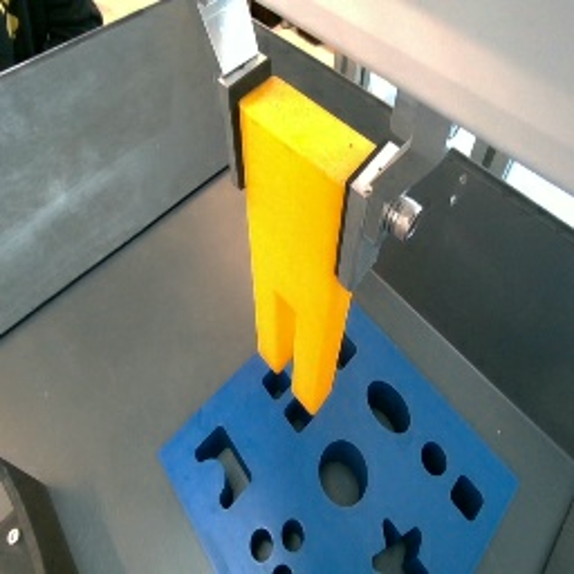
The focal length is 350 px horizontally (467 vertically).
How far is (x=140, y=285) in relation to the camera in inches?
18.09

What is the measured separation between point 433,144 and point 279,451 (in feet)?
0.86

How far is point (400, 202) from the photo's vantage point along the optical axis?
11.0 centimetres

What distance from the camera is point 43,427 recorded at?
1.231ft

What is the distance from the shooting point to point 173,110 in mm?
531

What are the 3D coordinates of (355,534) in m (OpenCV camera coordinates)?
(0.060, 0.150, 0.280)

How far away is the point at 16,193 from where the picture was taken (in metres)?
0.44

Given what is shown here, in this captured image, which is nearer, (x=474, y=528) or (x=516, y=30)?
(x=516, y=30)

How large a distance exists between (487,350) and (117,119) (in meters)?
0.53

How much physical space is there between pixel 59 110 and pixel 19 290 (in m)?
0.18

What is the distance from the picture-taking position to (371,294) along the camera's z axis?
1.464ft

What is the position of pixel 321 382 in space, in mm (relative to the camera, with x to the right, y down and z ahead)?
(24, 42, 207)

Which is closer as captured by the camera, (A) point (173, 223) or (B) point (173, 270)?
(B) point (173, 270)

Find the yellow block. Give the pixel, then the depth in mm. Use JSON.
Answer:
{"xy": [299, 236], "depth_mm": 144}

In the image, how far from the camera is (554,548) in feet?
1.01

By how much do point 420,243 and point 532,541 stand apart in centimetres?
24.0

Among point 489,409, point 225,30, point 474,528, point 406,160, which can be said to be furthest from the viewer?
point 489,409

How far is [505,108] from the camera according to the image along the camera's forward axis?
2.55 inches

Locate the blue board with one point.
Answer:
[359,483]
